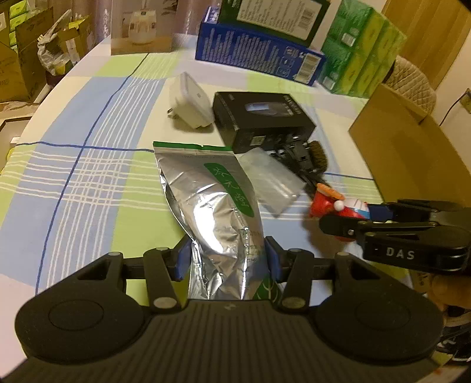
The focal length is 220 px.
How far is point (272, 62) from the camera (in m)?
0.413
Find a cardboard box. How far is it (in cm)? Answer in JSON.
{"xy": [221, 43], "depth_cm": 37.3}
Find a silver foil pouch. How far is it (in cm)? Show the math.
Position in the image: (208, 192)
Edge pixels: (181, 226), (258, 207)
Size in the image = √((258 − 181)² + (226 − 207)²) = 79 px
Physical size ≈ 5.3 cm
Distance from the camera = focal length × physical size ÷ size in the image = 220 × 5.3 ÷ 79 = 14.8 cm
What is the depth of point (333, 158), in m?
0.325
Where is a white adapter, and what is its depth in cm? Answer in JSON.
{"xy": [190, 104], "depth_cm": 24.0}
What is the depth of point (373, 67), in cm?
43.9
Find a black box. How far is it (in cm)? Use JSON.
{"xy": [250, 120], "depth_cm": 25.1}
